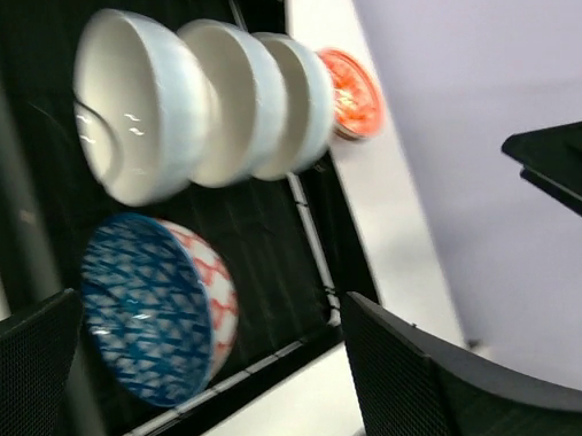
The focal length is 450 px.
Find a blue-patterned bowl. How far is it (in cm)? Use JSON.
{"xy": [146, 303], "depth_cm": 31.9}
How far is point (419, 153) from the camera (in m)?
0.752
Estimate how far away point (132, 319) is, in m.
0.315
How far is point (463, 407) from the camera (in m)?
0.072
